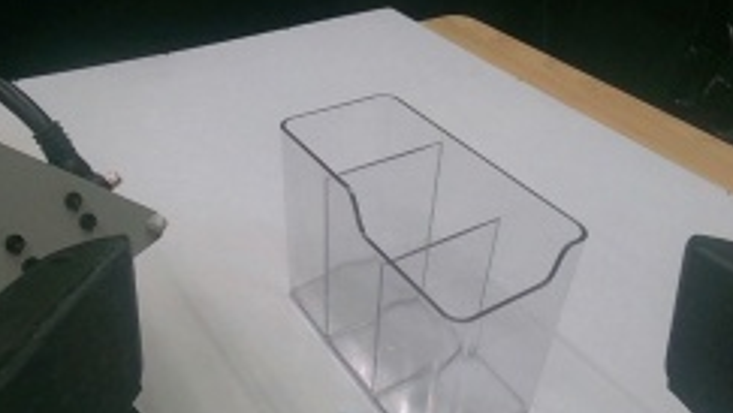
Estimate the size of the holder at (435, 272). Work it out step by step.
Real size: about 15.0 cm
Edge pixels: (317, 113), (534, 383)
Size in the image = sqrt((534 - 317)^2 + (383 - 113)^2) = 346 px
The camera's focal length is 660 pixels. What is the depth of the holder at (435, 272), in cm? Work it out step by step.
Depth = focal length * real size / size in the image = 660 * 15.0 / 346 = 28.6 cm
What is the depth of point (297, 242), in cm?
31.5
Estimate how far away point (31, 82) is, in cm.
53.8
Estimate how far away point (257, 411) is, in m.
0.289
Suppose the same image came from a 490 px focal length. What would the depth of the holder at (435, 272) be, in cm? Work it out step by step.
Depth = focal length * real size / size in the image = 490 * 15.0 / 346 = 21.2 cm
